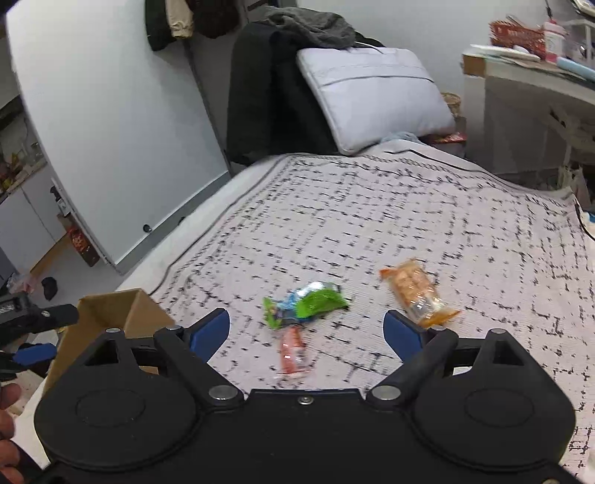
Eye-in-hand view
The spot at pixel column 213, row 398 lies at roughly 5 centimetres from the camera.
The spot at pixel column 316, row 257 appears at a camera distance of 38 centimetres.
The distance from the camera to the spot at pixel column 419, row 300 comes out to 26 centimetres.
